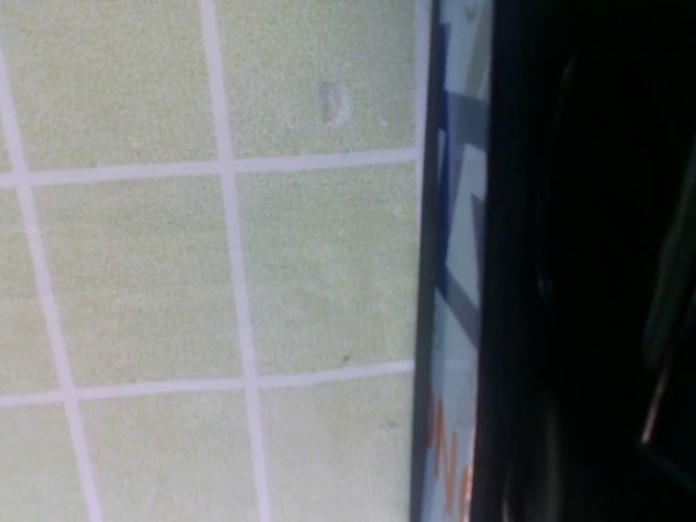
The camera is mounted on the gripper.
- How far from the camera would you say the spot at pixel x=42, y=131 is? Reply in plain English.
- In camera coordinates, the spot at pixel x=42, y=131 has a depth of 0.128 meters.
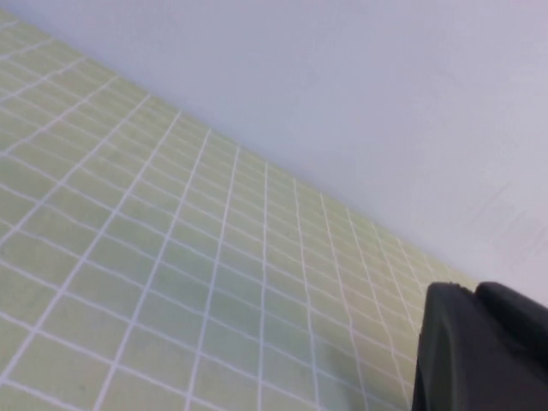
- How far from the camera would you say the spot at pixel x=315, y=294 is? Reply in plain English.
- In camera coordinates, the spot at pixel x=315, y=294 has a depth of 0.493 meters.
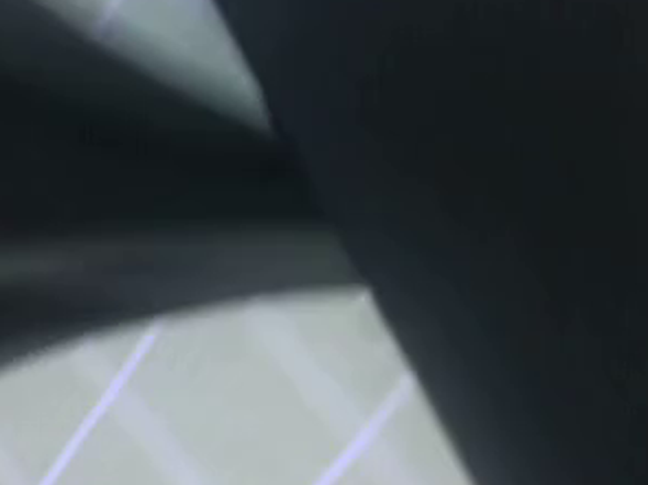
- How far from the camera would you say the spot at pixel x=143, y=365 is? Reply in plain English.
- In camera coordinates, the spot at pixel x=143, y=365 has a depth of 0.274 meters.
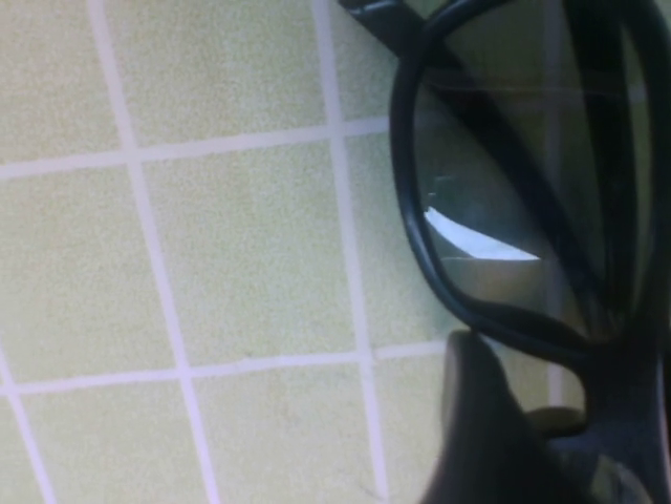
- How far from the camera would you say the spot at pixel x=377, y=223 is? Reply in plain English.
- In camera coordinates, the spot at pixel x=377, y=223 has a depth of 0.133 meters.
